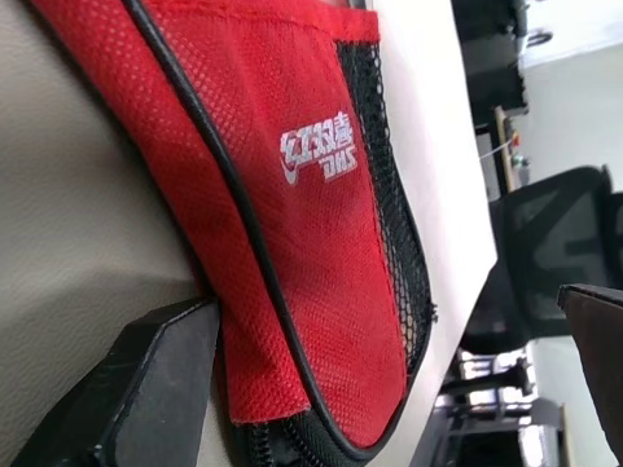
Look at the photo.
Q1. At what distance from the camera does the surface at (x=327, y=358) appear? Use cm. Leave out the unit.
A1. 12.2

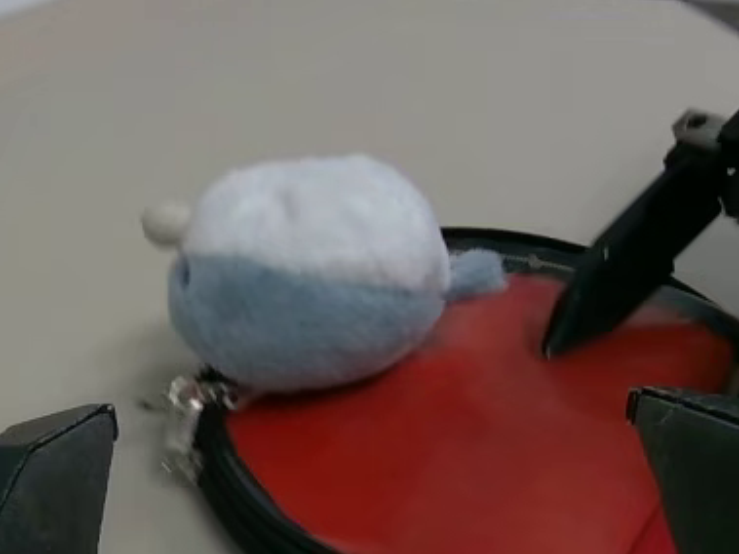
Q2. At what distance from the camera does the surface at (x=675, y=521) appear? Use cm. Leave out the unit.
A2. 9.6

